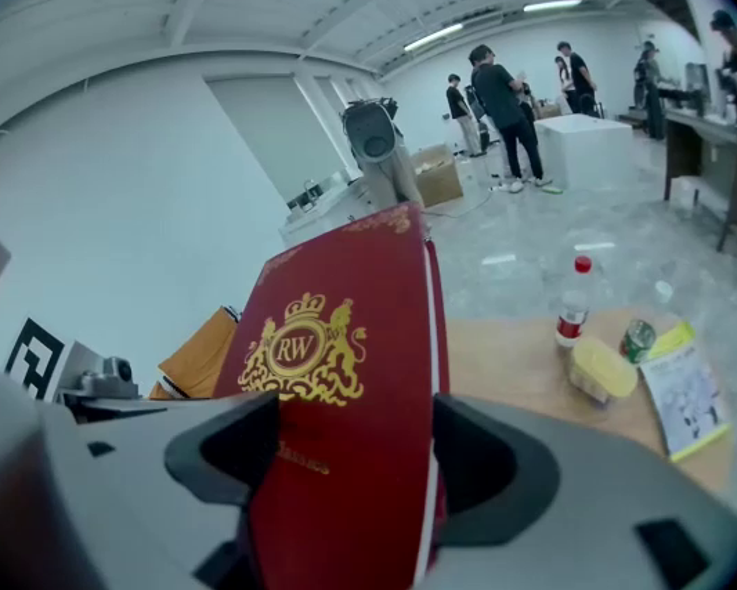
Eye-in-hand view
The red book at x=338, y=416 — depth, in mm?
Roughly 80 mm from the viewpoint.
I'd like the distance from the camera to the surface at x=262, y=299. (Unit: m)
Roughly 0.133 m.
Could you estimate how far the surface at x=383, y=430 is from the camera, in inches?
Depth: 2.8 in.
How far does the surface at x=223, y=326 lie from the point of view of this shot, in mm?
That's 1120 mm.
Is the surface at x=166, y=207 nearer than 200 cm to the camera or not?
Yep.
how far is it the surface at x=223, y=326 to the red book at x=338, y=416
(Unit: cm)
137.4 cm
